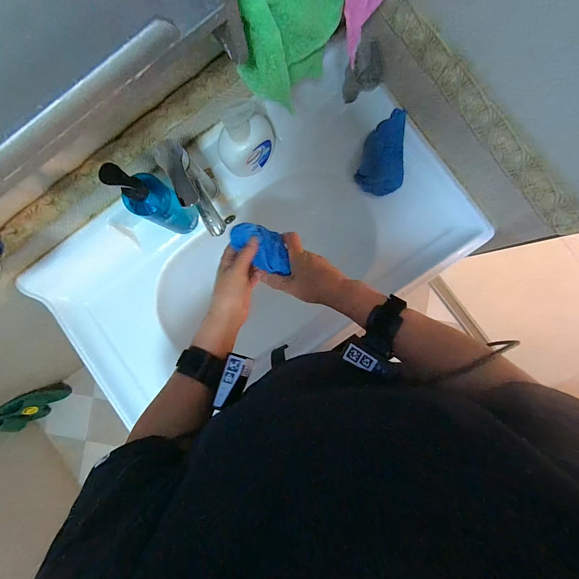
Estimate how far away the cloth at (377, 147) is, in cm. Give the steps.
Opposite edges: (399, 108), (373, 195)
Actual span ≈ 17.6 cm
Span in the image = √((399 - 373)² + (195 - 108)²) = 91 px
Focal length ≈ 290 px
Distance = focal length · actual span / span in the image = 290 · 17.6 / 91 = 56.1 cm
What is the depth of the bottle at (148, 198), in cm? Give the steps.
Opposite edges: (98, 174), (198, 219)
Actual span ≈ 17.0 cm
Span in the image = √((198 - 98)² + (219 - 174)²) = 110 px
Distance = focal length · actual span / span in the image = 290 · 17.0 / 110 = 44.8 cm
